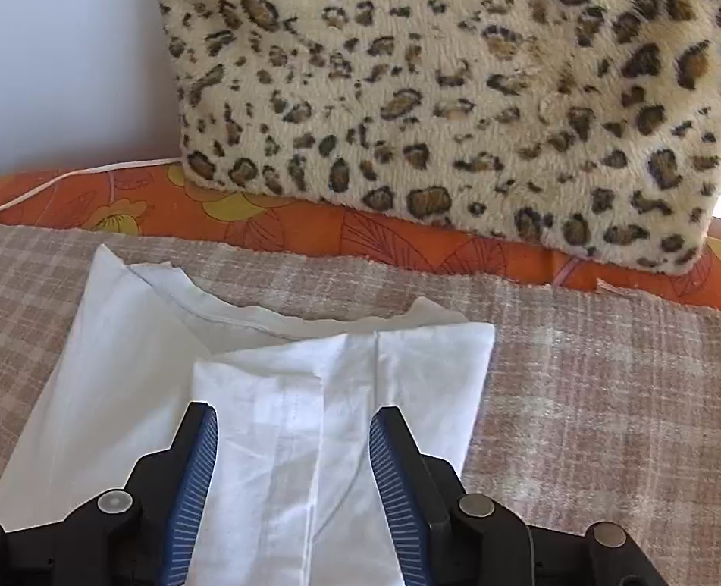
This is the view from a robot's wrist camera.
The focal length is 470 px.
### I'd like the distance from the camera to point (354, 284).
24.7 cm

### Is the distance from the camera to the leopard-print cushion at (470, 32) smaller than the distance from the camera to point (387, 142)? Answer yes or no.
Yes

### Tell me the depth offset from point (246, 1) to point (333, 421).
-4.2 cm

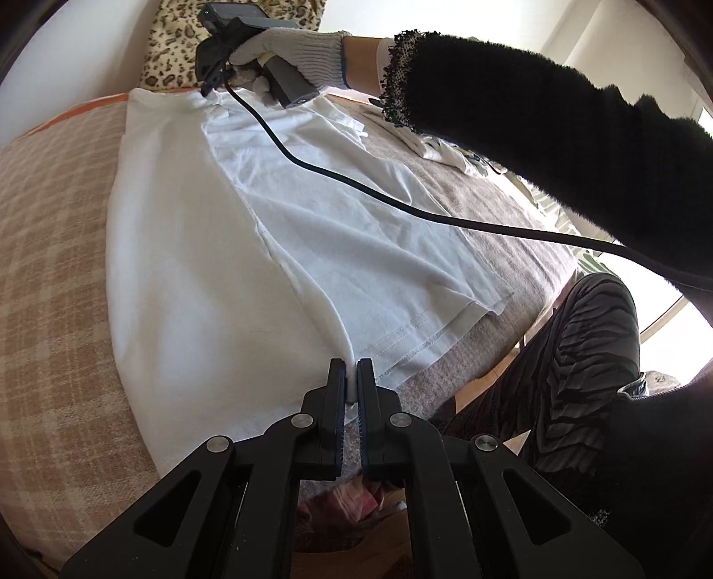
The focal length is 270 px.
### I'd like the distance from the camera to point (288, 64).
19.4 cm

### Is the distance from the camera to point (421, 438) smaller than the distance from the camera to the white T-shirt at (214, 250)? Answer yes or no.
Yes

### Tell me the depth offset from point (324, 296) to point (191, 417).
-5.2 cm

